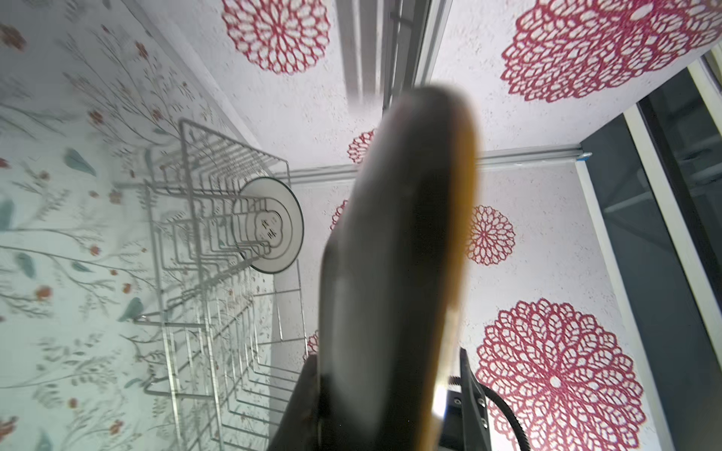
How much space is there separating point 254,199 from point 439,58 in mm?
433

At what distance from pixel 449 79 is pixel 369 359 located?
58.2 centimetres

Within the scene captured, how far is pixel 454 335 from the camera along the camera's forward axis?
63 mm

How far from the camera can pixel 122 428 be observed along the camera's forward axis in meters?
0.283

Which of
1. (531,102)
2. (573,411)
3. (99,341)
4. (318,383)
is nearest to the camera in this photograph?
(318,383)

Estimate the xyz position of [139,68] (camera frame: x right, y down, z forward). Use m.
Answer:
(-0.266, -0.194, 0.337)

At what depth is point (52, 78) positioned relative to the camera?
23.9cm

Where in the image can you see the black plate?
[390,273]

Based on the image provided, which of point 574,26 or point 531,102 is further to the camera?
point 531,102

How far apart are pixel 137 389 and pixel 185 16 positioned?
495 mm

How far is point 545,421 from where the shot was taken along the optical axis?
62.8 centimetres

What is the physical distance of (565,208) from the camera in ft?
2.425

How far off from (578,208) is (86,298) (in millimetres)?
1071

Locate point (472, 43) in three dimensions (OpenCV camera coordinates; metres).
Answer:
(0.234, -0.296, 0.443)

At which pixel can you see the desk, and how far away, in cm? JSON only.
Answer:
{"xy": [58, 234], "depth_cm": 23.6}

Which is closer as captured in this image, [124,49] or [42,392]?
[42,392]

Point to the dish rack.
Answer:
[203, 218]

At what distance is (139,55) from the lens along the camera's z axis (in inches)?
13.34

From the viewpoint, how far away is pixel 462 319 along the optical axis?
0.713 m

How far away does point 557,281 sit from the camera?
0.697 meters
